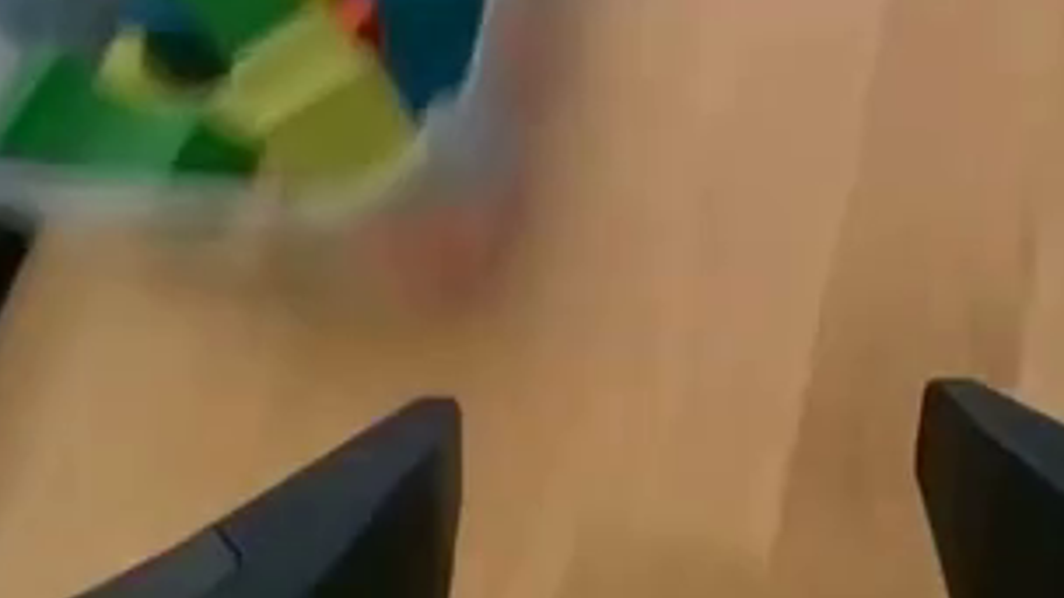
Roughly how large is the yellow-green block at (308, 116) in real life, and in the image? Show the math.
Physical size ≈ 3.4 cm
Endpoints: (263, 159), (373, 57)
Size in pixels = sqrt((373 - 263)^2 + (159 - 57)^2) = 150 px
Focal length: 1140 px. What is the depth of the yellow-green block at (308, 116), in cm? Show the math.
Depth = focal length * physical size / size in pixels = 1140 * 3.4 / 150 = 25.8 cm
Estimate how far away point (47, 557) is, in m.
0.308
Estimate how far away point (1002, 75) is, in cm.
30.6
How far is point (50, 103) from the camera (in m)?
0.297
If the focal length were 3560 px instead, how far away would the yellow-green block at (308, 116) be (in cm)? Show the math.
Depth = focal length * physical size / size in pixels = 3560 * 3.4 / 150 = 80.7 cm
